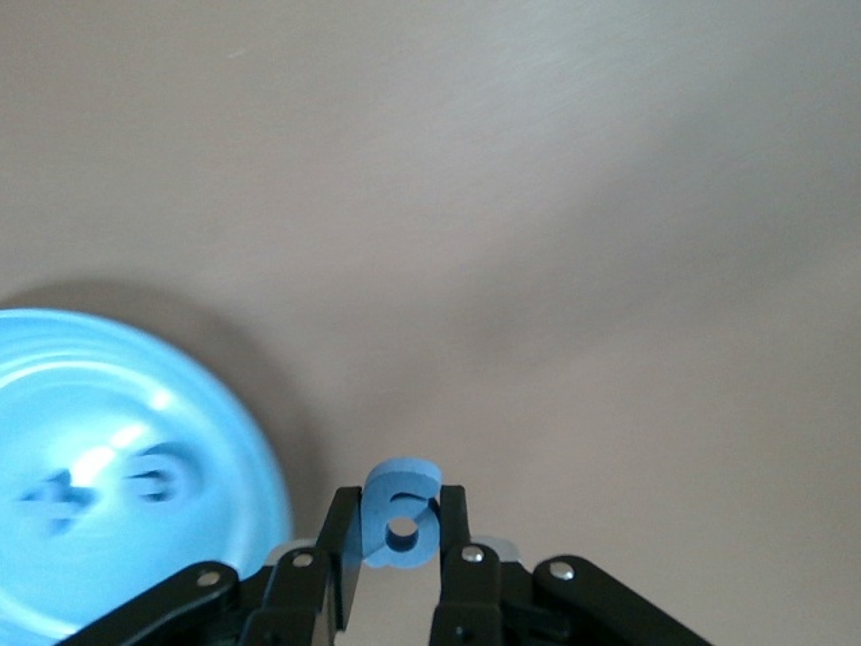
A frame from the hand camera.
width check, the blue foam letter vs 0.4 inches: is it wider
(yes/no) yes
